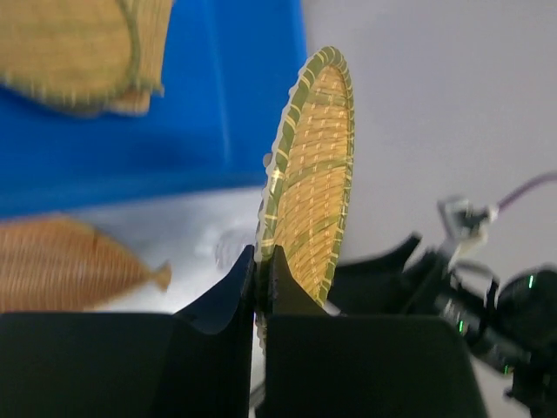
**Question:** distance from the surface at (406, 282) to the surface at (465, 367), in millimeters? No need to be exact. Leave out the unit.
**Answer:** 313

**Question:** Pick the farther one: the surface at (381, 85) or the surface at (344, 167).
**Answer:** surface at (381, 85)

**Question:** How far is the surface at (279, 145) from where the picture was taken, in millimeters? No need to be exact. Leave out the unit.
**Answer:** 127

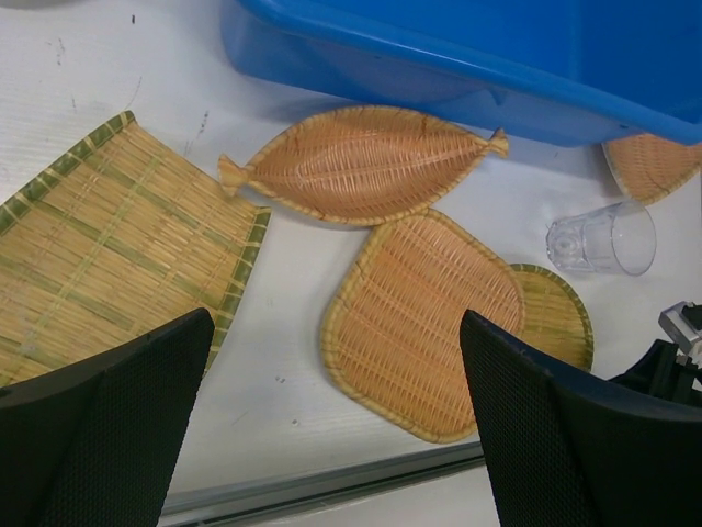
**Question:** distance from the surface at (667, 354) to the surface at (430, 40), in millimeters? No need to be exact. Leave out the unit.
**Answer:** 329

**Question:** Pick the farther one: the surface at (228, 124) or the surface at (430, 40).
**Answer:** surface at (228, 124)

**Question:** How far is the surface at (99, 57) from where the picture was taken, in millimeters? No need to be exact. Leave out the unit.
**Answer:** 319

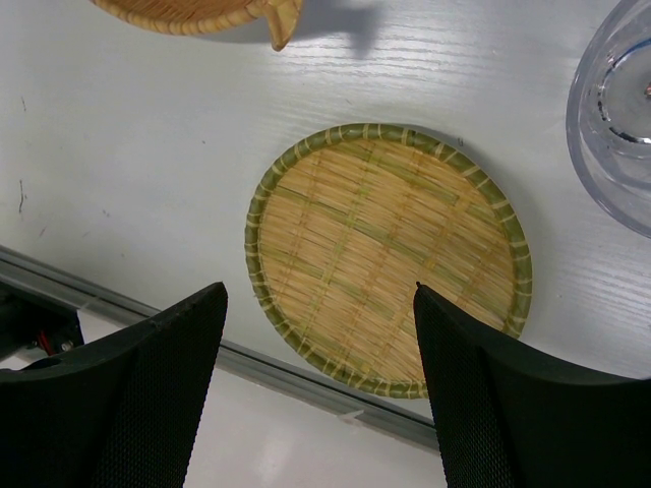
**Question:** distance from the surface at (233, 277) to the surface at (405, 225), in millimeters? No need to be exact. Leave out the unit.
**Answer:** 153

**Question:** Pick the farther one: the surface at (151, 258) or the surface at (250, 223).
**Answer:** surface at (151, 258)

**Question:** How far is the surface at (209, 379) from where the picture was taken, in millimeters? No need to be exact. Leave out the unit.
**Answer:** 127

